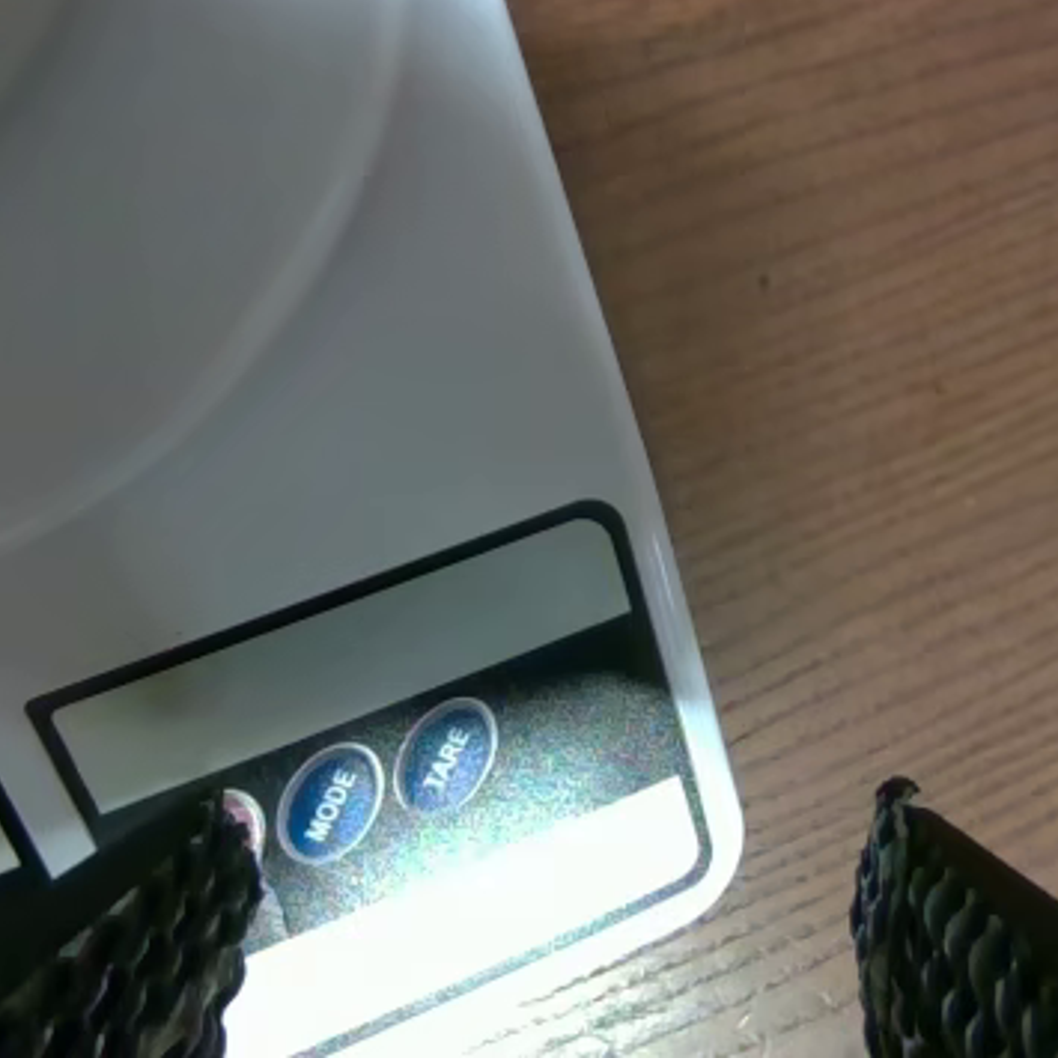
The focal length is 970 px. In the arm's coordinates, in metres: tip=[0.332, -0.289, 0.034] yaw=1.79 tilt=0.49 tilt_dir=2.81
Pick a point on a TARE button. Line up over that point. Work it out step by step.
TARE button: at (445, 758)
Where the gripper would land: (503, 791)
Gap right in the image ≈ -0.007 m
Gap up in the image ≈ 0.005 m
Image right, in the arm's axes = (cos(yaw), sin(yaw)) = (cos(1.79), sin(1.79)) = (-0.217, 0.976)
Image up, in the arm's axes = (-sin(yaw), cos(yaw)) = (-0.976, -0.217)
Move = gap right × image right + gap up × image up = -0.007 × (-0.217, 0.976) + 0.005 × (-0.976, -0.217) = (-0.003, -0.008) m
New position = tip + move = (0.332, -0.289) + (-0.003, -0.008) = (0.329, -0.297) m
Length of the move = √((-0.003)² + (-0.008)²) = 0.009 m
Lined up before the move (within 0.02 m)? 0.009 < 0.02, so yes
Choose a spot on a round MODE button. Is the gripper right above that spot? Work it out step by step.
Round MODE button: at (332, 803)
Where the gripper would land: (503, 791)
Gap right in the image ≈ -0.021 m
Gap up in the image ≈ -0.001 m
Image right, in the arm's axes = (cos(yaw), sin(yaw)) = (cos(1.79), sin(1.79)) = (-0.217, 0.976)
Image up, in the arm's axes = (-sin(yaw), cos(yaw)) = (-0.976, -0.217)
Move = gap right × image right + gap up × image up = -0.021 × (-0.217, 0.976) + (-0.001) × (-0.976, -0.217) = (0.006, -0.020) m
New position = tip + move = (0.332, -0.289) + (0.006, -0.020) = (0.338, -0.309) m
Length of the move = √(0.006² + (-0.020)²) = 0.021 m
Lined up (within 0.02 m)? 0.021 ≥ 0.02, so no
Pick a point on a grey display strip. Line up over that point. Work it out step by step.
Grey display strip: at (347, 657)
Where the gripper would land: (503, 791)
Gap right in the image ≈ -0.019 m
Gap up in the image ≈ 0.017 m
Image right, in the arm's axes = (cos(yaw), sin(yaw)) = (cos(1.79), sin(1.79)) = (-0.217, 0.976)
Image up, in the arm's axes = (-sin(yaw), cos(yaw)) = (-0.976, -0.217)
Move = gap right × image right + gap up × image up = -0.019 × (-0.217, 0.976) + 0.017 × (-0.976, -0.217) = (-0.012, -0.022) m
New position = tip + move = (0.332, -0.289) + (-0.012, -0.022) = (0.320, -0.311) m
Length of the move = √((-0.012)² + (-0.022)²) = 0.025 m
Lined up before the move (within 0.02 m)? 0.025 ≥ 0.02, so no
